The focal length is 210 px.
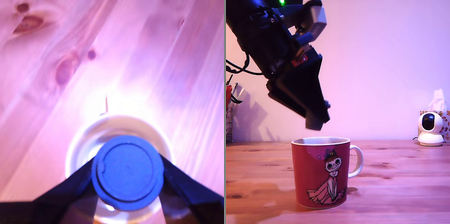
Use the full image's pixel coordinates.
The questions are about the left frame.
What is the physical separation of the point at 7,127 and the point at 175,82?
20.4 centimetres

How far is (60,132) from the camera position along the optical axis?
0.787 ft

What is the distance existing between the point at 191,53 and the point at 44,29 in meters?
0.190

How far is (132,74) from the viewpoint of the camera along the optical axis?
26.2 centimetres

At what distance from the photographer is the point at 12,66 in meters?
0.256

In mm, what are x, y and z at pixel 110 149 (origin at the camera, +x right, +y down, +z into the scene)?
(-1, 18, 101)

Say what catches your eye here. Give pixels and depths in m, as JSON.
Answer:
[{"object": "coffee capsules", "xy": [127, 172], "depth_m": 0.096}]

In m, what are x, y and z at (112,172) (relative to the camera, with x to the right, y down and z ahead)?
(0.000, 0.028, 0.096)

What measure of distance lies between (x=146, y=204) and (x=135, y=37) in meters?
0.229

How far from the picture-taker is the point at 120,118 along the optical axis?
0.169 meters

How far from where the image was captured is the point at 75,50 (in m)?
0.265

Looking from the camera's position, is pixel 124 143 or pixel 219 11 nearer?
pixel 124 143

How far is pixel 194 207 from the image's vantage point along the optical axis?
0.068 meters

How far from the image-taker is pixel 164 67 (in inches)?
10.50

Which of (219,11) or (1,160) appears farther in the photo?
(219,11)

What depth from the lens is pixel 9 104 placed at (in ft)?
0.801

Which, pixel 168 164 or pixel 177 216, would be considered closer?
pixel 177 216

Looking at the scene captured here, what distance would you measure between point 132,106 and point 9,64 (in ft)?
0.505
